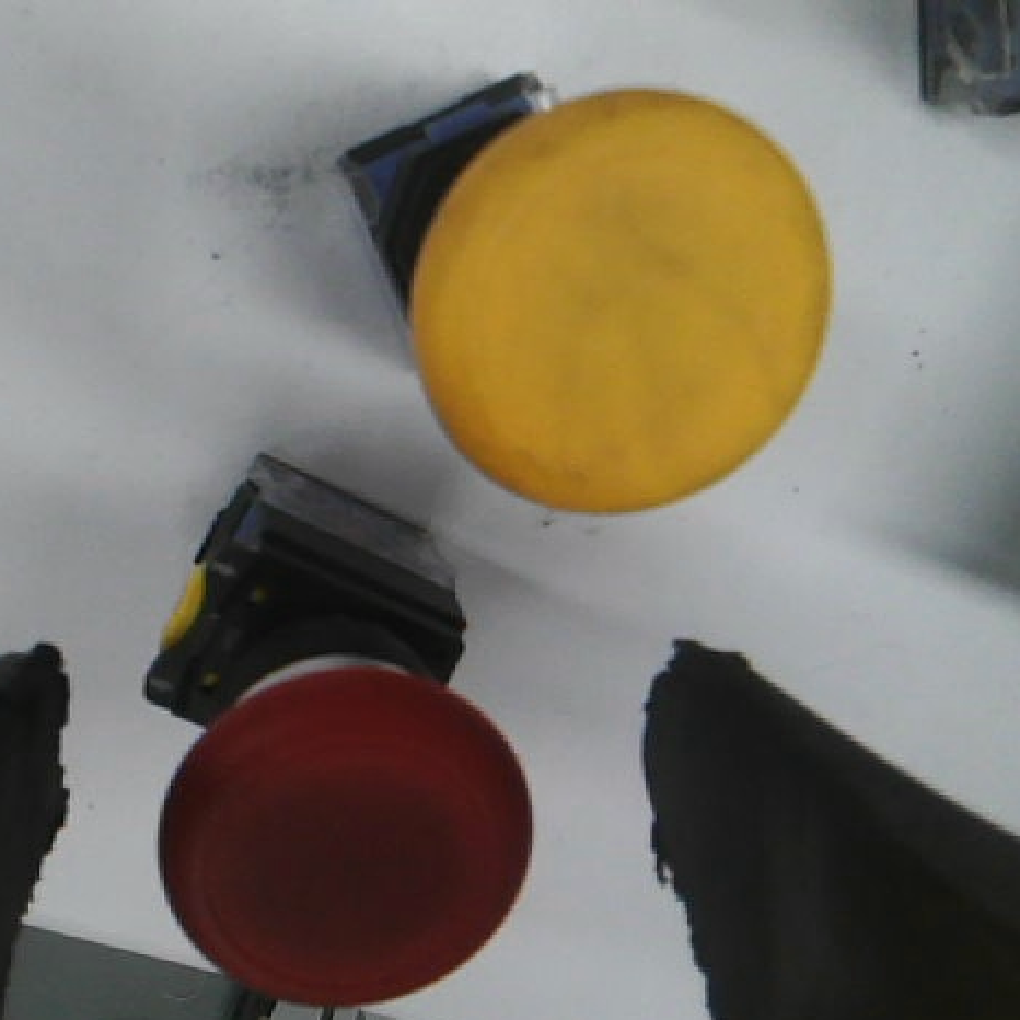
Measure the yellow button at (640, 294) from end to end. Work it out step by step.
Actual span ≈ 3.7 cm
Edge pixels: (421, 367), (824, 233)
Span in the image = √((824 - 421)² + (367 - 233)²) = 425 px
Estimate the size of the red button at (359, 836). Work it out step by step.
Actual span ≈ 3.7 cm
Edge pixels: (160, 836), (530, 836)
Span in the image = 530 - 160 = 370 px
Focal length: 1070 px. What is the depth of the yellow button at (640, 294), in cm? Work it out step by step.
Depth = focal length · actual span / span in the image = 1070 · 3.7 / 425 = 9.3 cm
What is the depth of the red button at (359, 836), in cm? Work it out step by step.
Depth = focal length · actual span / span in the image = 1070 · 3.7 / 370 = 10.7 cm
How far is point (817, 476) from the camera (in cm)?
18.5
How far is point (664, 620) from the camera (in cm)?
19.0
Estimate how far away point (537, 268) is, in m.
0.092
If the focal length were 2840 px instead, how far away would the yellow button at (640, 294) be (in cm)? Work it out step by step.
Depth = focal length · actual span / span in the image = 2840 · 3.7 / 425 = 24.7 cm
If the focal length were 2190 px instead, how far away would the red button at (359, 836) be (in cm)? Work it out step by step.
Depth = focal length · actual span / span in the image = 2190 · 3.7 / 370 = 21.9 cm
